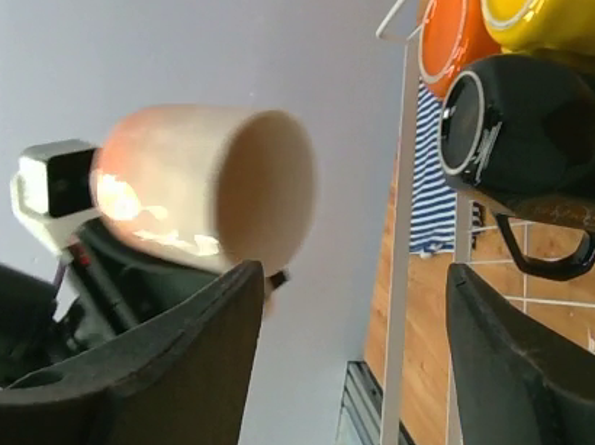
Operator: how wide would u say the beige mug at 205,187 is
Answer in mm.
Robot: 82 mm
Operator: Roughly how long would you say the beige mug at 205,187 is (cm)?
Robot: 11.8 cm
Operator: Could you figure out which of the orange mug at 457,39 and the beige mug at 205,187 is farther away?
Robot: the orange mug
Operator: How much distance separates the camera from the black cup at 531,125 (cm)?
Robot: 22.6 cm
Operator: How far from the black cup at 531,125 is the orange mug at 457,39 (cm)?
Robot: 12.3 cm
